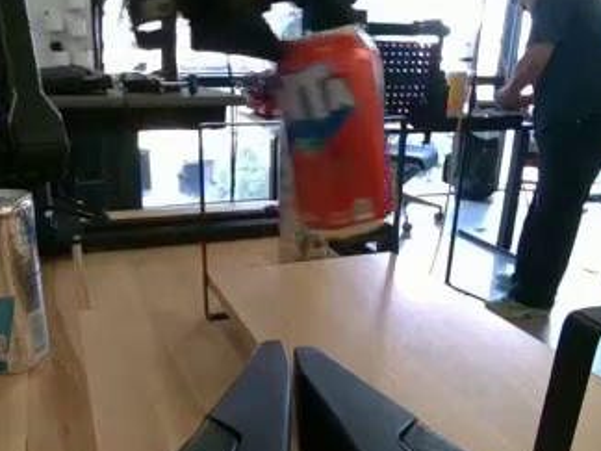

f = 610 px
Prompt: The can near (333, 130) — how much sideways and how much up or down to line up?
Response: 4.1 centimeters to the right and 0.4 centimeters up.

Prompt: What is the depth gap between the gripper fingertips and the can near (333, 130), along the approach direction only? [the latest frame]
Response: Approximately 28.2 centimeters.

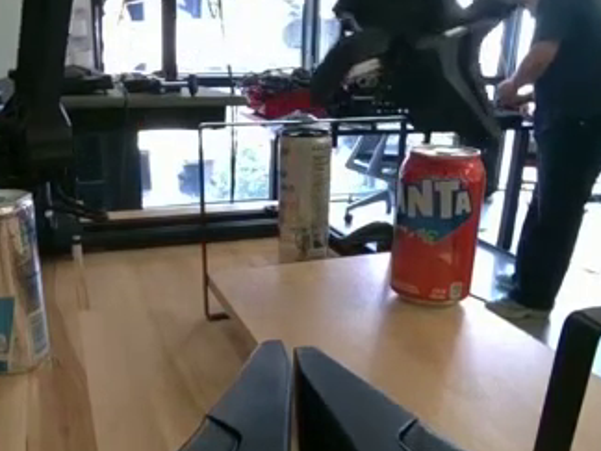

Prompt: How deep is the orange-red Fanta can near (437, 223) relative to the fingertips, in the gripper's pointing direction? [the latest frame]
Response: Approximately 35.4 centimeters.

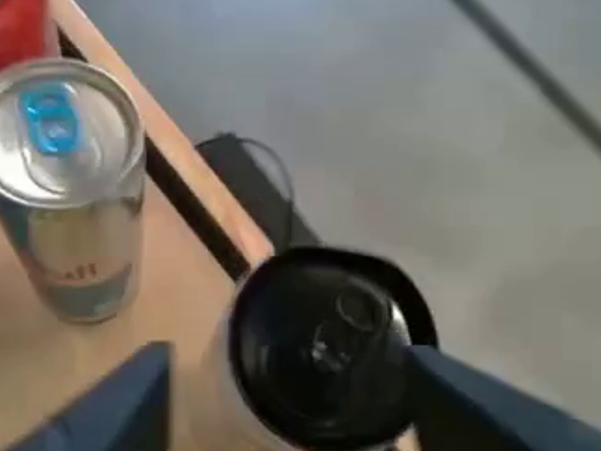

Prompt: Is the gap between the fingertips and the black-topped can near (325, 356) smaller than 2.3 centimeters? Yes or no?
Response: No.

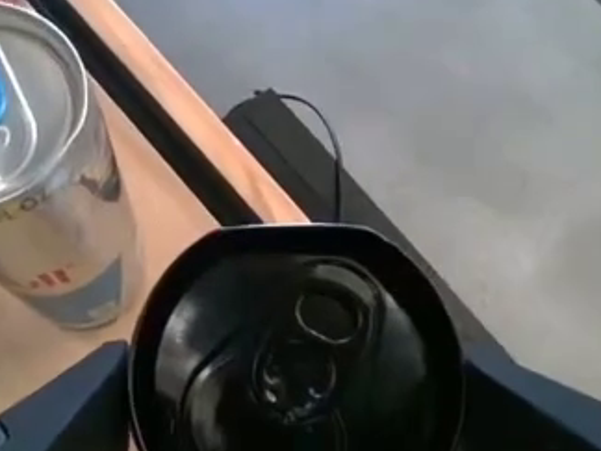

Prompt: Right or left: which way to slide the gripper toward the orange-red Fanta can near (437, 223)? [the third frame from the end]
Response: Right.

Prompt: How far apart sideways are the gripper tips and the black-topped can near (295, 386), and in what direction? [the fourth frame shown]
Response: 0.3 centimeters to the left.

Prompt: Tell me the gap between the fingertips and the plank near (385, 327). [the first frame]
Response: Approximately 36.3 centimeters.

